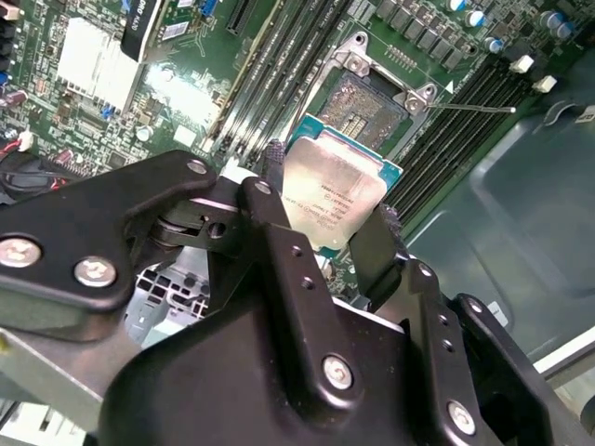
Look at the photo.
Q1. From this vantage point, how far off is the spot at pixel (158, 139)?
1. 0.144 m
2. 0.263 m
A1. 2

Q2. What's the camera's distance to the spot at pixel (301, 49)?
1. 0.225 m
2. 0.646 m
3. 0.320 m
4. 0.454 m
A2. 1

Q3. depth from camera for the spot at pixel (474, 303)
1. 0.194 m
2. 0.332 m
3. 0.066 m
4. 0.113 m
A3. 4

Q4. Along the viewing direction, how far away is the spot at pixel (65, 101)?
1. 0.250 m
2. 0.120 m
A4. 1

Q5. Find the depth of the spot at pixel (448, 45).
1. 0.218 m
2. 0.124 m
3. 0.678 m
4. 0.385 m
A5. 1

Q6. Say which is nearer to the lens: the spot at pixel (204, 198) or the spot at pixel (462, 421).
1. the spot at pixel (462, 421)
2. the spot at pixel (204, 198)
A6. 1

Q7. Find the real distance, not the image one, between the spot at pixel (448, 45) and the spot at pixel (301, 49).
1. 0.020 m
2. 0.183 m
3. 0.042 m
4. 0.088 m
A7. 4

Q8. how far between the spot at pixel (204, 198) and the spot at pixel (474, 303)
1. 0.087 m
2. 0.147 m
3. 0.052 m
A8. 1

